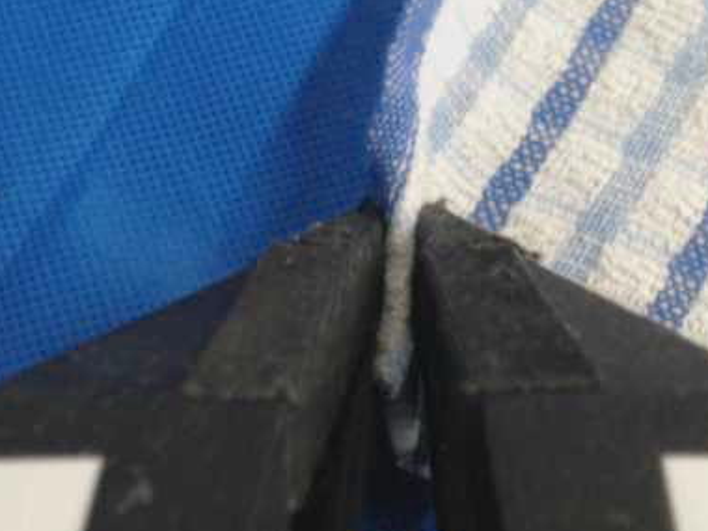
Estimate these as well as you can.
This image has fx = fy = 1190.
Query: the depth at the spot at pixel (630, 442)? In inches, please.
Result: 3.3
Query: Please determine how far apart the spot at pixel (630, 442) and the spot at pixel (358, 299) are. In inches, please.
Result: 2.1
Query: How far away does the spot at pixel (498, 423) sit from the point where this was shot? In inches, please.
Result: 3.3
Query: Would you say the spot at pixel (494, 114) lies more than 13 in from where the camera is? Reply YES or NO.
Result: NO
Query: quick check: the spot at pixel (358, 299) or the spot at pixel (578, 494) closer to cam?
Result: spot at pixel (578, 494)
Query: how much farther is the spot at pixel (578, 174) compared to the spot at pixel (215, 438)
In inches, please.
Result: 3.1
